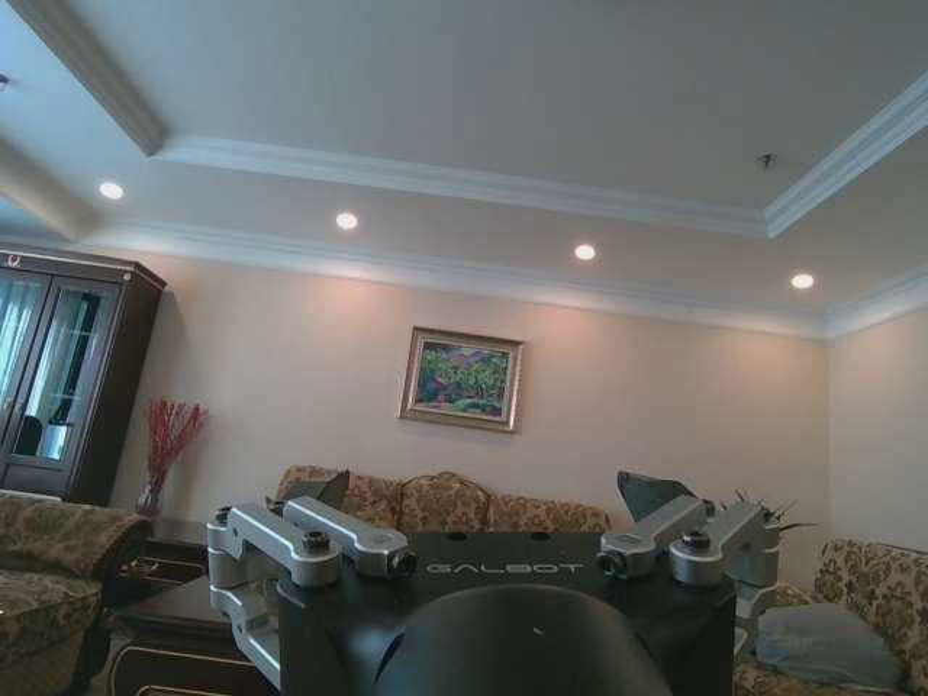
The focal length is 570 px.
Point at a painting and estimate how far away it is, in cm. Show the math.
Pixel: (464, 377)
Endpoints: (406, 372), (518, 387)
Size in pixels = sqrt((518 - 406)**2 + (387 - 372)**2) = 113 px
Real size ~ 78.4 cm
Distance from the camera = focal length * real size / size in pixels = 570 * 78.4 / 113 = 395.5 cm
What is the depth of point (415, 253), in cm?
404.8
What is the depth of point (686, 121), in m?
2.506
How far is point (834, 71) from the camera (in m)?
2.125
